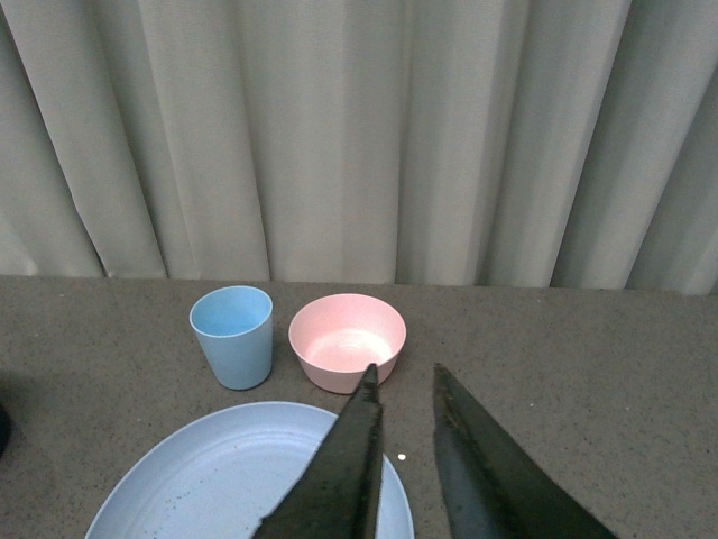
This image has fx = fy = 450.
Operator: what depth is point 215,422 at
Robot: I'd estimate 0.379 meters.
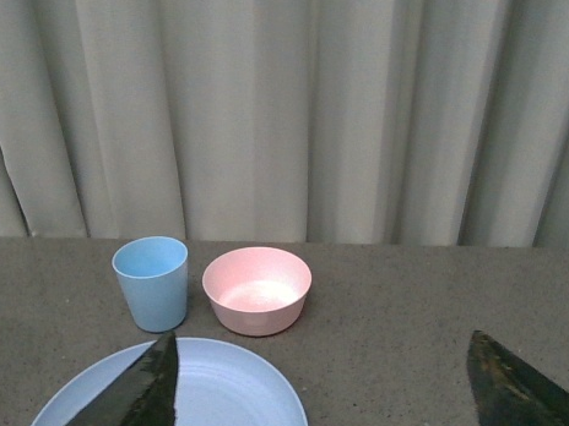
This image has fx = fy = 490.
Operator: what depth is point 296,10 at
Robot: I'd estimate 0.558 meters.
